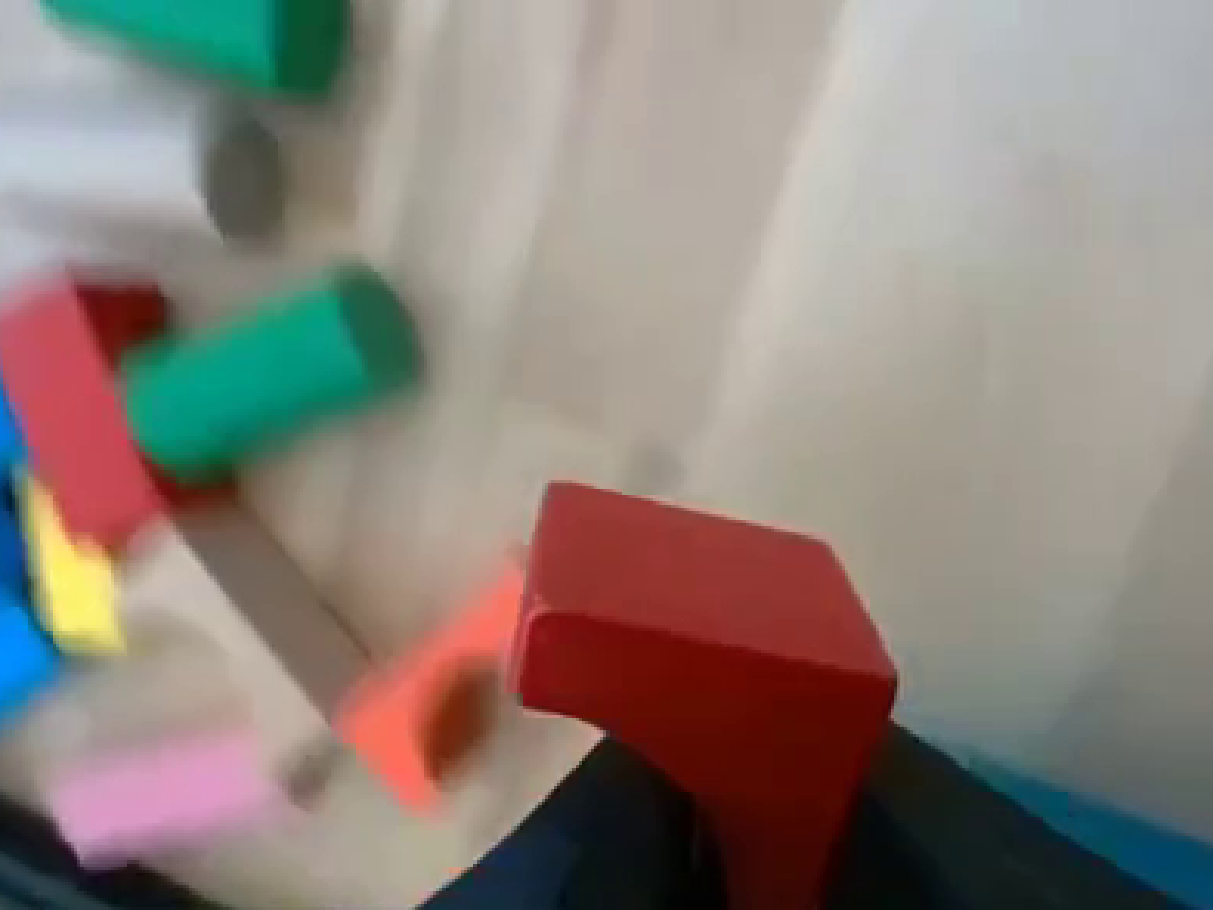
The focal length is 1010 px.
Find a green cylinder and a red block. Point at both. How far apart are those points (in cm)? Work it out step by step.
Green cylinder: pixel (227, 388), depth ≈ 21.9 cm
Red block: pixel (60, 329), depth ≈ 22.6 cm
Offset across the image ≈ 4.4 cm
Depth offset = 22.6 − 21.9 = 0.7 cm
Total distance = √(offset across the image² + depth offset²) = √(4.4² + 0.7²) = 4.5 cm
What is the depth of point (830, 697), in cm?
7.7
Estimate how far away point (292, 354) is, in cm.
21.4
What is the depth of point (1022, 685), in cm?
21.6
